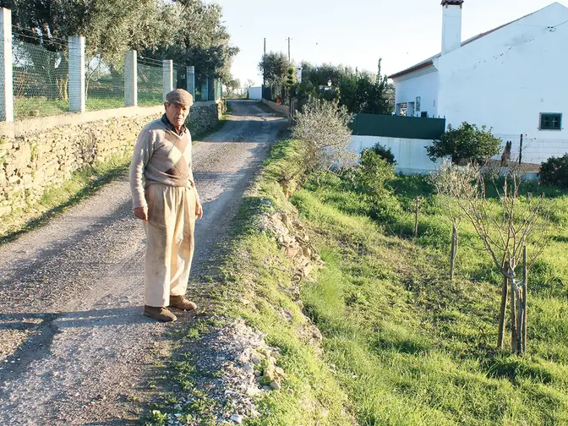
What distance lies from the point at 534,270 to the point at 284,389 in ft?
29.9

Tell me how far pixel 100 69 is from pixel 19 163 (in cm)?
654

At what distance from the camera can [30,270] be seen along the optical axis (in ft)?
21.6

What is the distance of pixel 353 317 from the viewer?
888 centimetres

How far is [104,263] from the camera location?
703 cm

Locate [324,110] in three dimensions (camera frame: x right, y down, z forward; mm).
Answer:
(1125, -2828, 17472)

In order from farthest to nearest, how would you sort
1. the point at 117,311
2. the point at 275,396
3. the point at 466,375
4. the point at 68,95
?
the point at 68,95, the point at 466,375, the point at 117,311, the point at 275,396

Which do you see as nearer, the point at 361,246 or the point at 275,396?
the point at 275,396

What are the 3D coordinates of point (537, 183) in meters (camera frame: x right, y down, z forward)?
(8.08, -0.93, 20.45)

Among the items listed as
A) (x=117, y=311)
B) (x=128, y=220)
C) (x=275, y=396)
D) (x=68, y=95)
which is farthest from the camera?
(x=68, y=95)

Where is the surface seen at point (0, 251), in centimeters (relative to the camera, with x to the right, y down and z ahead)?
(-332, 45, 731)

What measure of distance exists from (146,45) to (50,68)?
31.9 feet

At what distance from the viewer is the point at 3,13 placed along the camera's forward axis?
8.83 meters

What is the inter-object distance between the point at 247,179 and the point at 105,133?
3.22m

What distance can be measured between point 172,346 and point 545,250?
35.7 ft

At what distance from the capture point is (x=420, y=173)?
2158cm

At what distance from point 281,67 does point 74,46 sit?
150ft

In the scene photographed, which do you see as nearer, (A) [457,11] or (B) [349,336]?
(B) [349,336]

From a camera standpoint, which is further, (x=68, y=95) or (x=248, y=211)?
(x=68, y=95)

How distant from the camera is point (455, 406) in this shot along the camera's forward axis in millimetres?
6707

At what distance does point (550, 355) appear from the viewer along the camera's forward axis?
8.81 meters

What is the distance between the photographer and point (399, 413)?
18.5 feet

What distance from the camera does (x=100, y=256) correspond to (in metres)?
7.31
